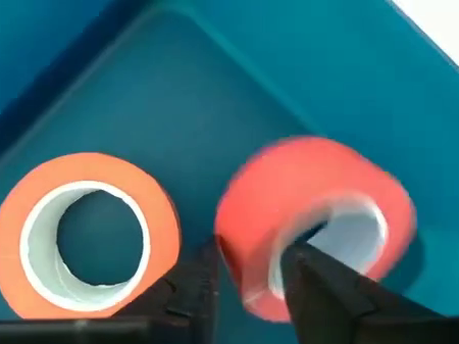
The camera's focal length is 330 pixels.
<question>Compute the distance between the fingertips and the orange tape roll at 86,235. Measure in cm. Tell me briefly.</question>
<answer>Around 6.3 centimetres to the orange tape roll at 86,235.</answer>
